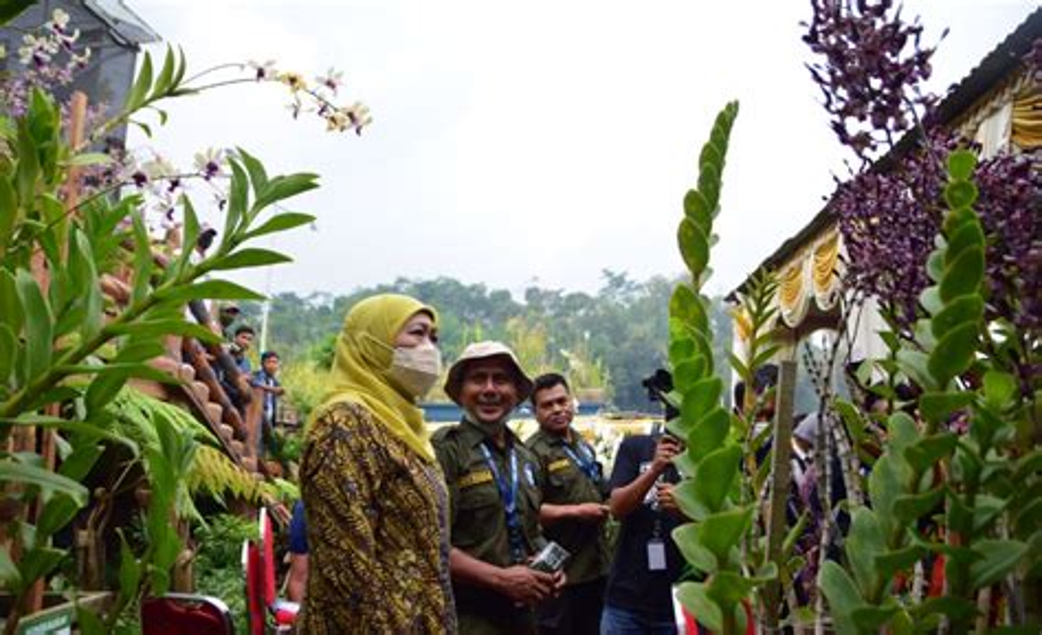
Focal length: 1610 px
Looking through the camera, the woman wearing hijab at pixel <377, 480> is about 415.5 centimeters away.
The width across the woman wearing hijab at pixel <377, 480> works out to 36.4 centimeters.
